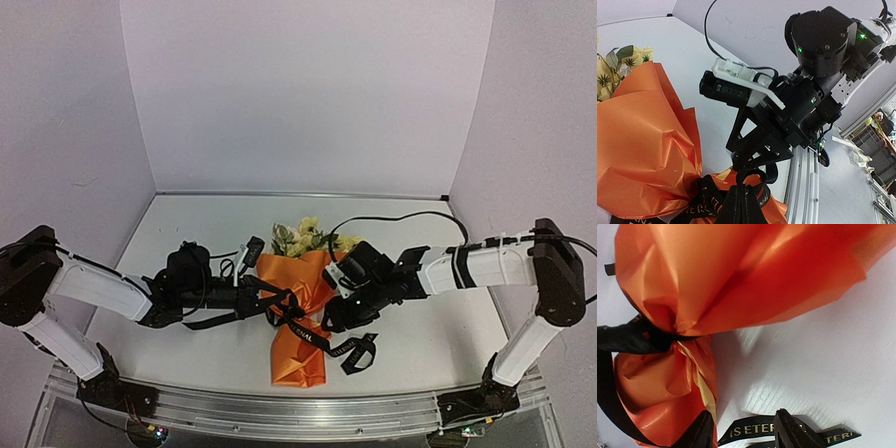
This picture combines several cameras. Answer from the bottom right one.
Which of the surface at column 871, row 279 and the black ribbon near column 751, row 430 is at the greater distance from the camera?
The black ribbon near column 751, row 430.
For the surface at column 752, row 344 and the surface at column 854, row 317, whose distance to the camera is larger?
The surface at column 752, row 344.
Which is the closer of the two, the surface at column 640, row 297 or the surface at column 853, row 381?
The surface at column 640, row 297.
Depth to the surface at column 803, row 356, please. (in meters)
Approximately 0.125 m.
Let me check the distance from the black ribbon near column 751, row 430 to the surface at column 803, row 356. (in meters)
Approximately 0.088 m.
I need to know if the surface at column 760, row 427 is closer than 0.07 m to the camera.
No.
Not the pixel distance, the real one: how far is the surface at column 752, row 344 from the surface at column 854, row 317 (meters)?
Approximately 0.090 m.
